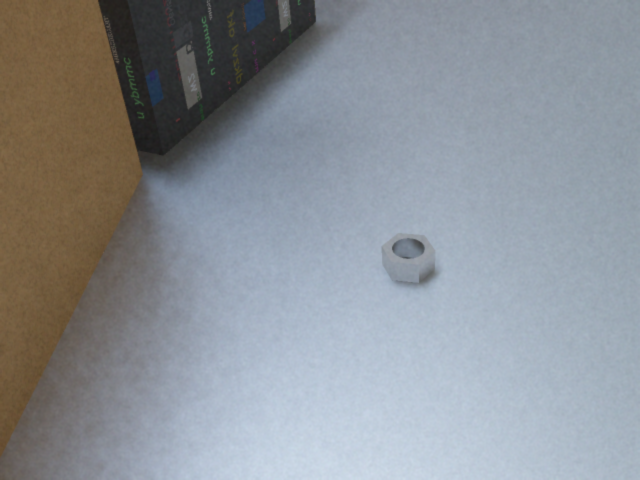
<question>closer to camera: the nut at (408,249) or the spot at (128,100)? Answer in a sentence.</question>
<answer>Between the spot at (128,100) and the nut at (408,249), the nearer to the camera turns out to be the nut at (408,249).</answer>
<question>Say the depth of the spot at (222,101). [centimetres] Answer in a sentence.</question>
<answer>Judging by eye, the spot at (222,101) is 28.4 cm from the camera.</answer>
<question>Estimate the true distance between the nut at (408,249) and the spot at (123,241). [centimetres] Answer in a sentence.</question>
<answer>Going straight from the nut at (408,249) to the spot at (123,241) covers 8.6 cm.</answer>
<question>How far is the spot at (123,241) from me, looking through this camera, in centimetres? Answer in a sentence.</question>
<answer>Relative to the camera, the spot at (123,241) sits at a depth of 21.9 cm.</answer>
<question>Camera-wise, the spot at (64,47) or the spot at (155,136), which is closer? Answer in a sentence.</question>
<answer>In the comparison between the spot at (64,47) and the spot at (155,136), the closer to the camera is the spot at (64,47).</answer>
